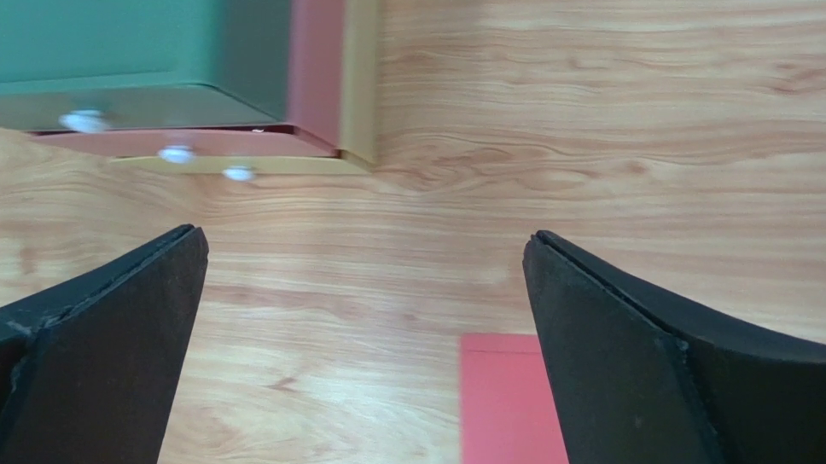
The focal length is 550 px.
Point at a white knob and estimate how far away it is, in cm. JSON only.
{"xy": [84, 121], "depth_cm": 27.2}
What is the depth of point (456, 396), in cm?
37.2
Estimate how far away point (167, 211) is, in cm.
46.8
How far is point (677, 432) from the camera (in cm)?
7.5
